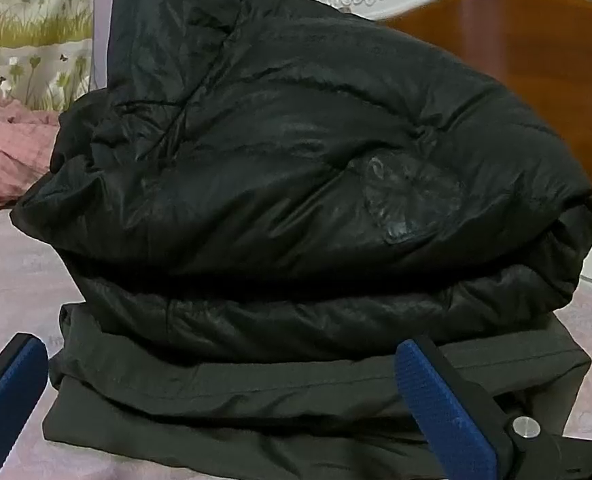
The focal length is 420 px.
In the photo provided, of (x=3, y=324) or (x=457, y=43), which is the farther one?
(x=457, y=43)

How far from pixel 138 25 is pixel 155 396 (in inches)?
7.53

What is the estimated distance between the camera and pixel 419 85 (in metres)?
0.193

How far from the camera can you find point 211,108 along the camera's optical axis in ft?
0.578

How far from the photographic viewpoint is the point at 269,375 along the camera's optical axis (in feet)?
0.591

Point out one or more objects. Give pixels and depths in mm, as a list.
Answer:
- folded black jacket (291,179): 157 mm
- headboard (563,77): 490 mm

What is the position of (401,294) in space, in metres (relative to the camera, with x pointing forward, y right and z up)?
(0.173, 0.045, -0.023)

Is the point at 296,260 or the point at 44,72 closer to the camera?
the point at 296,260

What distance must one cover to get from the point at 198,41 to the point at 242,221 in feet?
0.356

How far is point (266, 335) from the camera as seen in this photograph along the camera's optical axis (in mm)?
178

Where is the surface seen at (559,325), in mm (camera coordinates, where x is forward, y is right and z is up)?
(189, 144, -46)

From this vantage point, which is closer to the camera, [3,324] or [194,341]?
[194,341]

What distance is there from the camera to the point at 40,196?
0.153 m

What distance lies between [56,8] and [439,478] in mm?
1382

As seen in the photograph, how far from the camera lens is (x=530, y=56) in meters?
0.523

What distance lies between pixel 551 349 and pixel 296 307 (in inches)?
5.01

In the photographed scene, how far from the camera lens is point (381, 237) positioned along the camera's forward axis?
0.157m

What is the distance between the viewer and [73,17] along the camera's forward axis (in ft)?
3.389
